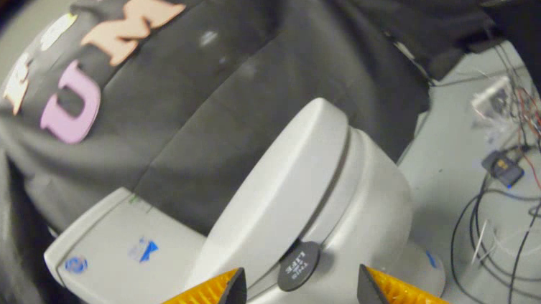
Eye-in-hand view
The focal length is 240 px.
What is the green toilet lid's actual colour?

White

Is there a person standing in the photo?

No, there is no person in view.

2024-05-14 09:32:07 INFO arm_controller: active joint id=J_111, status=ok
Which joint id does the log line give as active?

The active joint id is J_111.

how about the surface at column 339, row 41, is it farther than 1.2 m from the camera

No.

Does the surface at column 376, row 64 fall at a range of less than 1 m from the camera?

Yes.

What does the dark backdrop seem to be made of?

It seems to be made of fabric.

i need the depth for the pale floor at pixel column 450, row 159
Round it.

0.53 m.

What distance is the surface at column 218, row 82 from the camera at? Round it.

0.73 m.

